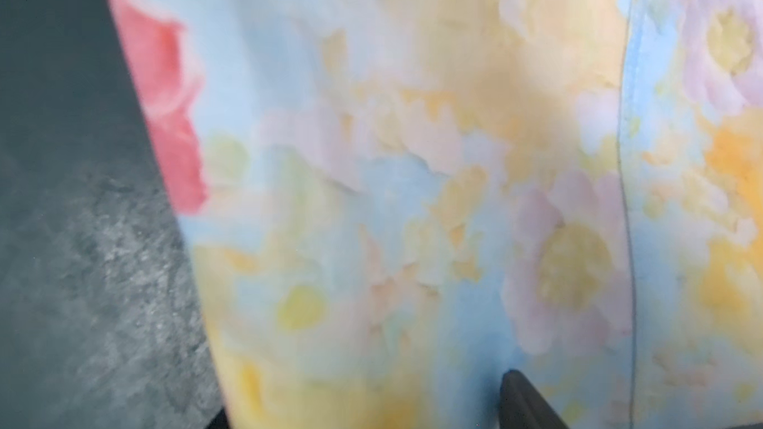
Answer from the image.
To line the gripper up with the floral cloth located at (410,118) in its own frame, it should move 1cm to the right and 6cm up.
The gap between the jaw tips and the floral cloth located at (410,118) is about 7cm.
